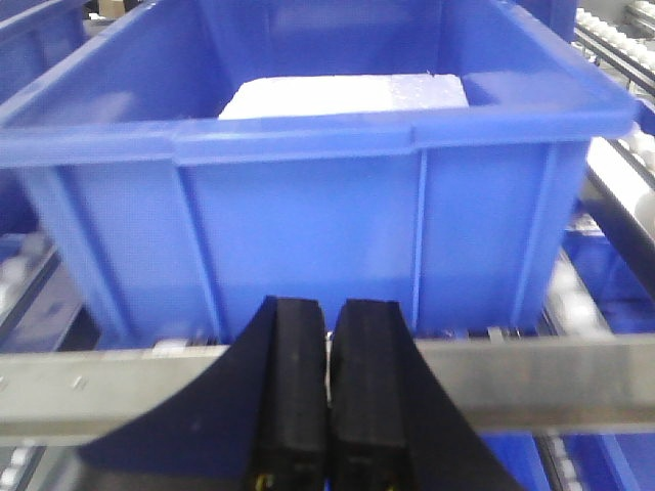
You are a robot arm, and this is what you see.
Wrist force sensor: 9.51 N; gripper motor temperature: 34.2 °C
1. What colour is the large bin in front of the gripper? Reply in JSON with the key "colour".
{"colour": "blue"}
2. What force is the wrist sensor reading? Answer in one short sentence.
The wrist force sensor reads 9.51 N.
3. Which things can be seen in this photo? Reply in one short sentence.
A plastic bin with a white item inside, metal rails with rows of rollers, and a dark two-fingered gripper are in view.
4. From this vantage point, how far off is the point located at column 343, row 94, in centimeters? Reply in plain English.
53.9 cm from the camera.
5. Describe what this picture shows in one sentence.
A dark robot gripper points towards a blue plastic bin holding a white item, with metal rails and rollers around it.
